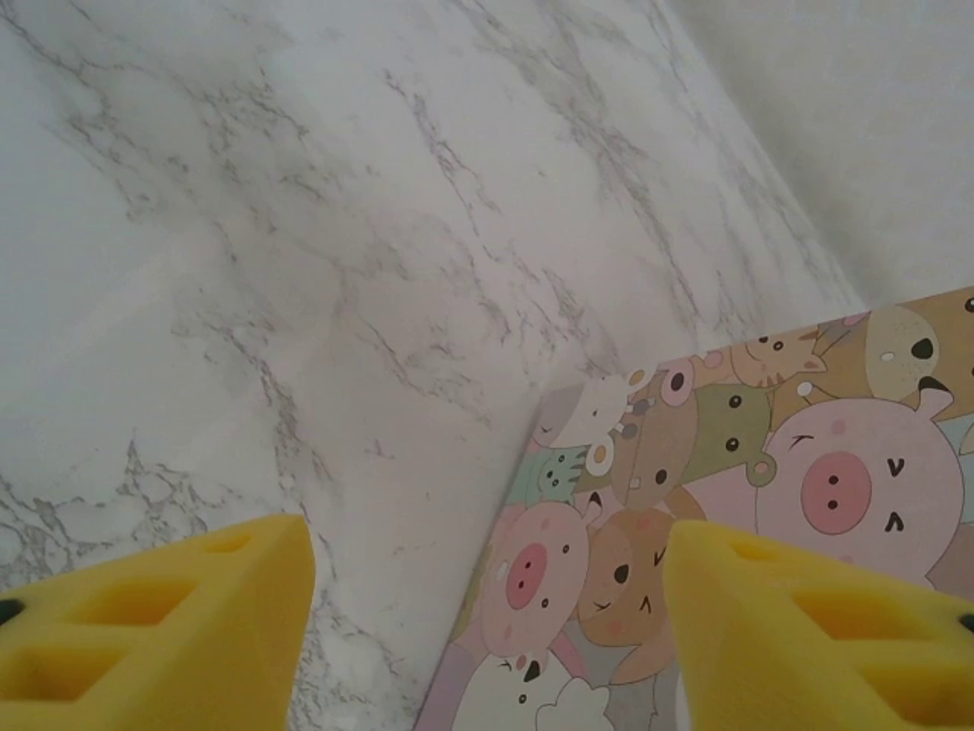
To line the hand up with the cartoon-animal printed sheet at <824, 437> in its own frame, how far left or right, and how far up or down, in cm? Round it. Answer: 11cm right and 4cm down
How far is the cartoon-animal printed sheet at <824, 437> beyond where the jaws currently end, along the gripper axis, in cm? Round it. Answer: 9cm
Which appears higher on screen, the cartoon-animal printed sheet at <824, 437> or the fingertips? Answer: the cartoon-animal printed sheet at <824, 437>
